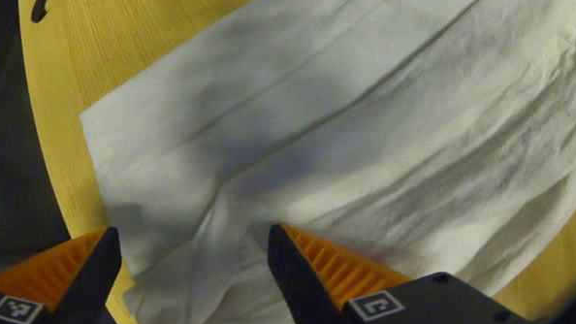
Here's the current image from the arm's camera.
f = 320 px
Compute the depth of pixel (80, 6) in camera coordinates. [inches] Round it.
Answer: 8 in from the camera.
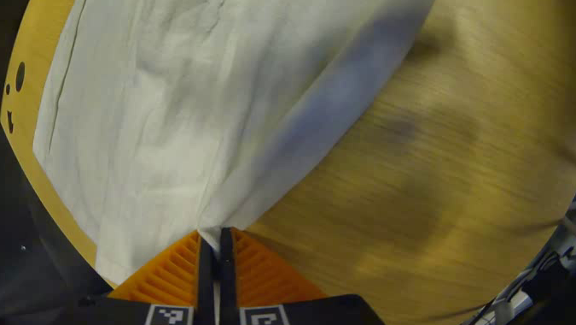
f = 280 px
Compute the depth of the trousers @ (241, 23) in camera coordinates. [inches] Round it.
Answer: 5 in from the camera.
